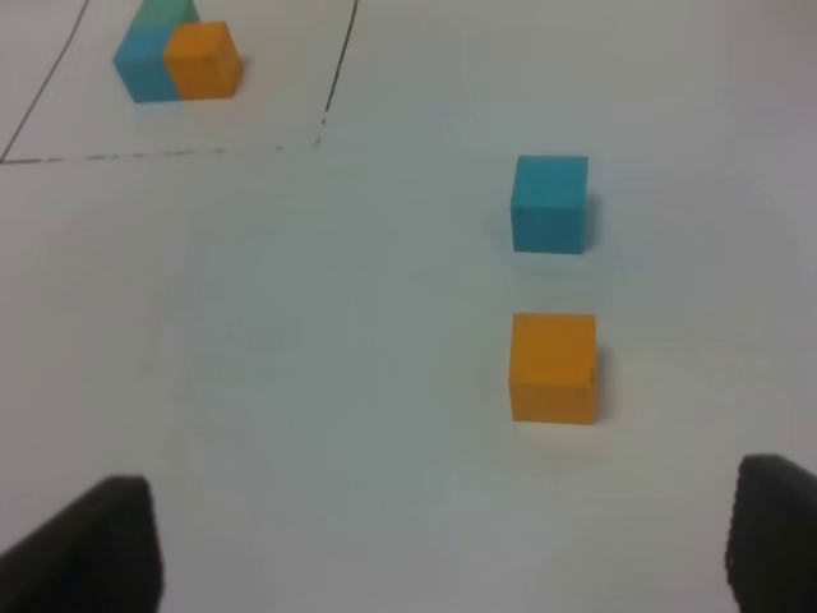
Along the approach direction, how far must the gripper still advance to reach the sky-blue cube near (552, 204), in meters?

0.299 m.

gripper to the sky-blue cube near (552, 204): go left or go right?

Right.

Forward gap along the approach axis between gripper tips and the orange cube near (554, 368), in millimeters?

217 mm.

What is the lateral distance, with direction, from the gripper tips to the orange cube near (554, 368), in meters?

Right by 0.064 m.

